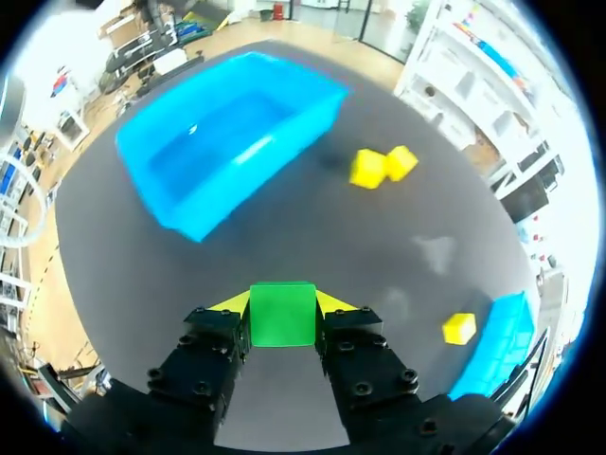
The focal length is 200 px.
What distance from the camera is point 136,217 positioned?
0.20 metres

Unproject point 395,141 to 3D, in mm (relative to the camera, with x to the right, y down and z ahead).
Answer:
(156, -119, 253)

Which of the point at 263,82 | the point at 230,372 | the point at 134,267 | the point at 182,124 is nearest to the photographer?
the point at 230,372

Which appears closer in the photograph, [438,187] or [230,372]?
[230,372]

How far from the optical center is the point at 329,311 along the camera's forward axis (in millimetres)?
85

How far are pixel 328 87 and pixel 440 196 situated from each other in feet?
0.69

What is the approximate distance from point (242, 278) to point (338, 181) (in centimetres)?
14.7

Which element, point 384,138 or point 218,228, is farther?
point 384,138

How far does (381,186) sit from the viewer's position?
223mm

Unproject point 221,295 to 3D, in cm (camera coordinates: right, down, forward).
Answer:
(-6.7, 7.1, 17.6)

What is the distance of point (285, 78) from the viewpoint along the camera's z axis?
0.22 metres

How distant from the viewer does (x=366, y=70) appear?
154.6 centimetres

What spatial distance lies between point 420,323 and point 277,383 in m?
0.17

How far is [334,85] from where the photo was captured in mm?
187

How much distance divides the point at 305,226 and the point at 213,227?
9.4cm

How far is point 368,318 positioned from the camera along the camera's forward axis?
0.245 ft

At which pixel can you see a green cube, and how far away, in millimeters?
(283, 315), 92 millimeters

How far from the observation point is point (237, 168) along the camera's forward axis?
0.474ft
